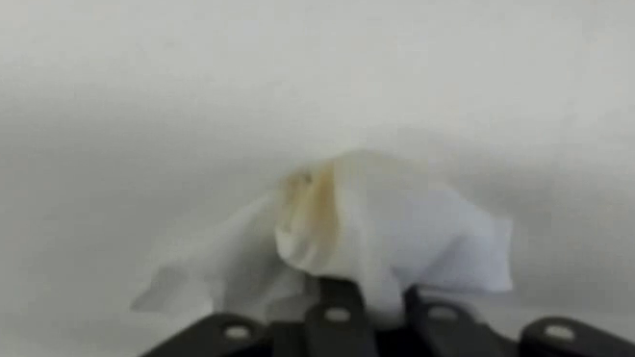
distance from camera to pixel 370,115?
162 mm
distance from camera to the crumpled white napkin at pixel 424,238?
152 mm
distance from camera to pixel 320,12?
153 mm
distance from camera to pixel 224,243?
167 mm
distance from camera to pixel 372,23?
155 mm
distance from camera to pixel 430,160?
167 mm
